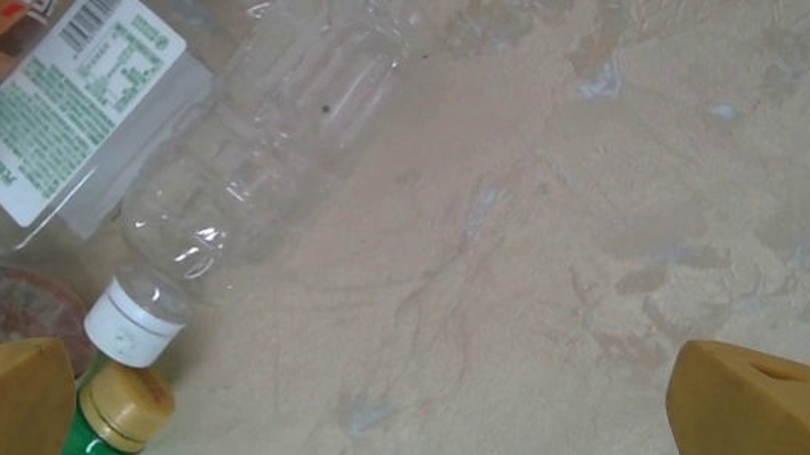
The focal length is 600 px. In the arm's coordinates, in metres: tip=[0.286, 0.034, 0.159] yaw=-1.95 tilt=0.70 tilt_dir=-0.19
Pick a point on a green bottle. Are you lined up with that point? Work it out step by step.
Green bottle: pixel (127, 403)
Going straight down, the gripper lands at: (429, 317)
Offset right in the picture ≈ -0.103 m
Offset up in the picture ≈ -0.029 m
Picture right, in the arm's axes = (cos(yaw), sin(yaw)) = (cos(-1.95), sin(-1.95)) = (-0.370, -0.929)
Picture up, in the arm's axes = (-sin(yaw), cos(yaw)) = (0.929, -0.370)
Move = offset right × picture right + offset up × picture up = -0.103 × (-0.370, -0.929) + (-0.029) × (0.929, -0.370) = (0.011, 0.106) m
New position = tip + move = (0.286, 0.034) + (0.011, 0.106) = (0.297, 0.140) m
Distance to move = √(0.011² + 0.106²) = 0.107 m
Lined up (within 0.02 m)? 0.107 ≥ 0.02, so no
